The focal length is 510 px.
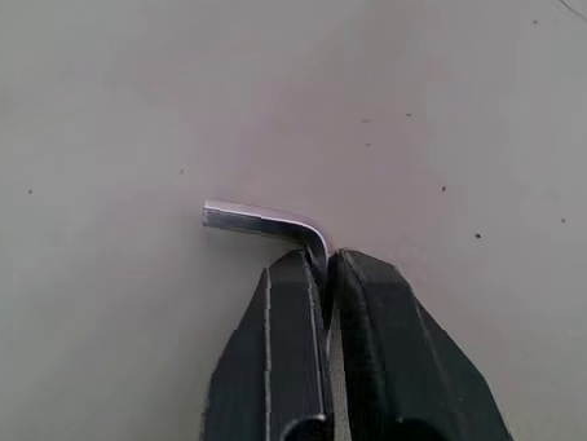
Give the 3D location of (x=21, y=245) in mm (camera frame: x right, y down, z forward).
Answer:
(-58, 5, 104)

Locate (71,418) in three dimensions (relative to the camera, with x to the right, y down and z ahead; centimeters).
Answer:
(-4.3, 3.9, 9.6)

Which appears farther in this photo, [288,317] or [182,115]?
[182,115]

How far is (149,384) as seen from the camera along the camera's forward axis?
0.098 meters

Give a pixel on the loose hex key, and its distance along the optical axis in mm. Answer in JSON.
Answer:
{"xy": [276, 226], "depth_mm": 106}

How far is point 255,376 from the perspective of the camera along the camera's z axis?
0.205ft

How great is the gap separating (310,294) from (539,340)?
59mm

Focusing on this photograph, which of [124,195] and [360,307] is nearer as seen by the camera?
[360,307]

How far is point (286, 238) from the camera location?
10.8 centimetres

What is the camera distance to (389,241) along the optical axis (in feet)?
0.362

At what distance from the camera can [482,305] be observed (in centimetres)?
10.9

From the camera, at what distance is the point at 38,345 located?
99 millimetres

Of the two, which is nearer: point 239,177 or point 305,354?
point 305,354

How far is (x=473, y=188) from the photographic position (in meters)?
0.116

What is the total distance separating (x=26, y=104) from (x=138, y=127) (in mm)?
27

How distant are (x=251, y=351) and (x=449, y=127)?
78mm

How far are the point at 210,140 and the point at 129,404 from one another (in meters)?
0.058

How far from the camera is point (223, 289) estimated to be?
0.342ft
